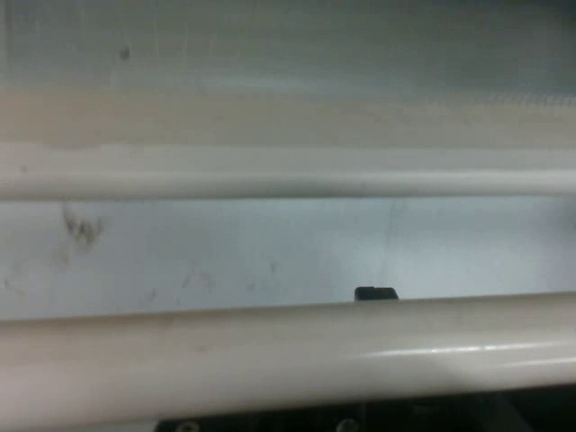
- Would you say pixel (279, 242) sits under 40 cm away from the camera?
A: No
B: Yes
- B
- What's the depth to pixel (455, 237)?
A: 226 cm
B: 116 cm
C: 31 cm
D: 60 cm
- C
- Estimate the camera's range to pixel (497, 220).
A: 16 cm
B: 32 cm
C: 11 cm
D: 22 cm
- B
- How far is pixel (340, 26) from where the picture was taken?
A: 34 cm
B: 67 cm
- A
- Where along the depth axis is pixel (166, 63), counting from the camera?
A: 7 cm
B: 31 cm
C: 19 cm
D: 12 cm
- B
- What's the range from the camera to pixel (460, 57)?
A: 58 cm
B: 35 cm
C: 96 cm
- B
- At what distance from the camera does pixel (409, 60) appear?
A: 34 cm
B: 57 cm
- A
